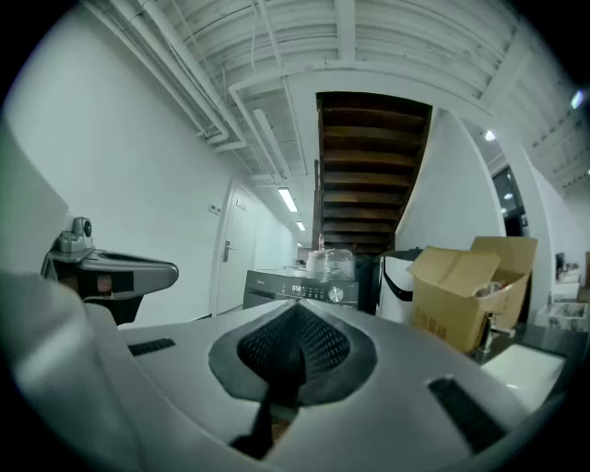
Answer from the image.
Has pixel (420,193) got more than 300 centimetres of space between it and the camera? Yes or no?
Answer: No
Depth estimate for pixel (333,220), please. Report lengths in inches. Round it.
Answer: 87 inches
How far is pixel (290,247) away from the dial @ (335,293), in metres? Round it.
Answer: 4.22 metres
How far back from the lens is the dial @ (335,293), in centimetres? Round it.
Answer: 57 centimetres
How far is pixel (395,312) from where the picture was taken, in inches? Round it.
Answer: 42 inches
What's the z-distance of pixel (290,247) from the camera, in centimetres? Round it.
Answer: 476 centimetres
